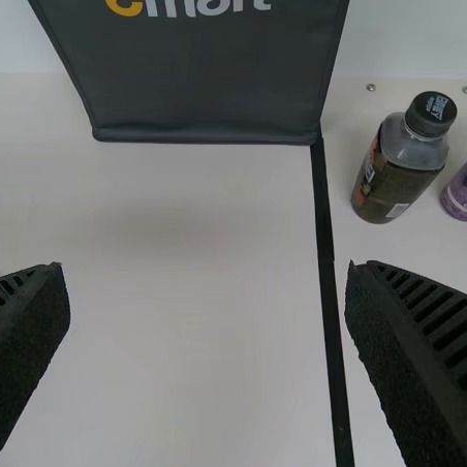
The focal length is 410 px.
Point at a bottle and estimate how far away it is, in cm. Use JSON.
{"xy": [406, 157], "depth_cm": 38.4}
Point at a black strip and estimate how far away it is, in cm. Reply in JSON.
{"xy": [344, 457], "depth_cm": 38.8}
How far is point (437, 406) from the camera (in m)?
0.066
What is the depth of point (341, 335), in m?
0.436
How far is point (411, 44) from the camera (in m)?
0.547
